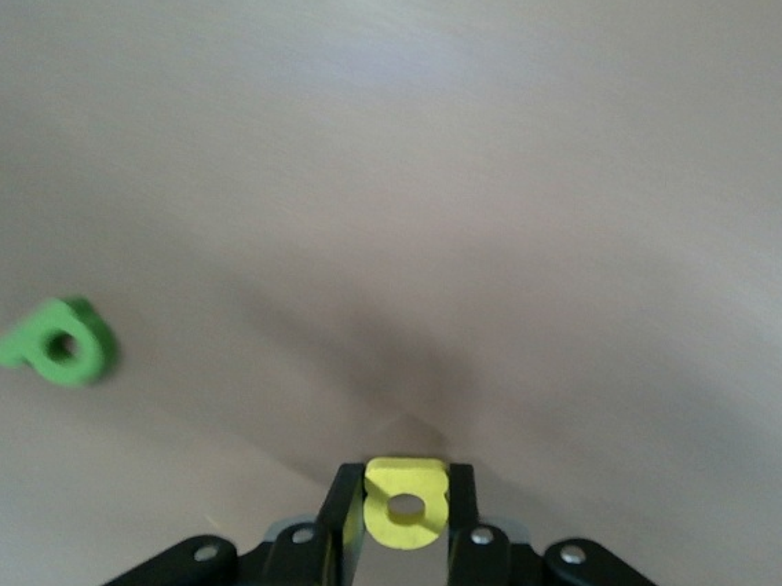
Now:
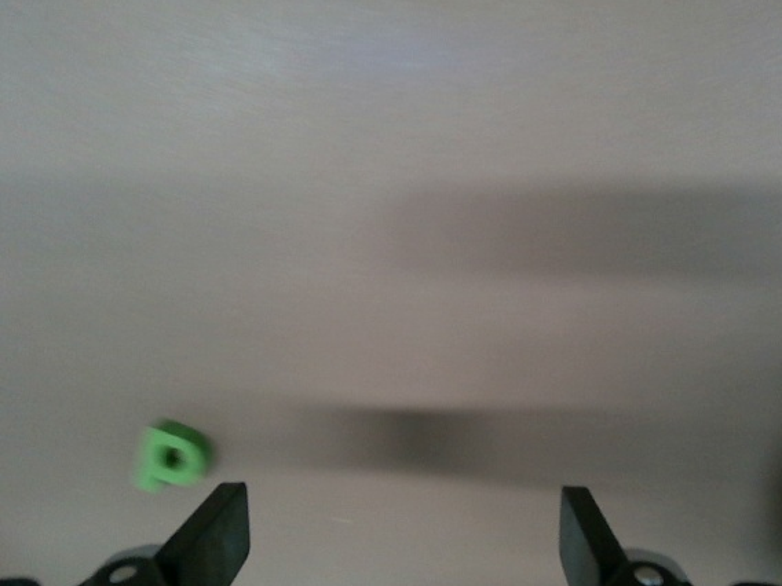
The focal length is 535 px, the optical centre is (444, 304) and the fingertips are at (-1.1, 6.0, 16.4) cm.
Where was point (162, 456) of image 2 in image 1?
[48, 339]
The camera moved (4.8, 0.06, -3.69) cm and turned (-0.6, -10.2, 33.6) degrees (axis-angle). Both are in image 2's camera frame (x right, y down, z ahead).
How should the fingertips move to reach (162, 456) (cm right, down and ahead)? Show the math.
Same point in image 1: (48, 339)
Lens distortion: small
With the camera's turn undone = (48, 339) rotated by (0.6, 10.2, -33.6) degrees = (248, 498)
Shift in x = 248 - 162 = 86 px
Pixels from centre = 248 - 444 = -196 px
Depth = (focal length × move right - pixels from centre × move ahead) / shift = (535 × 4.8 - (-196) × (-3.69)) / 86 = (2568 - 723.24) / 86 = 1844.76 / 86 = 21.5 cm
Right of the camera = (x - centre x) × depth / focal length = (162 - 444) × 21.5 / 535 = -11.3 cm
Down from the camera = (y - centre y) × depth / focal length = (456 - 304) × 21.5 / 535 = 6.1 cm
Offset = (right, down, depth) - fingertips = (-11.3, 6.1, 21.5) - (-1.1, 6.0, 16.4) = (-10.2, 0.1, 5.1) cm
Between the fingers? no
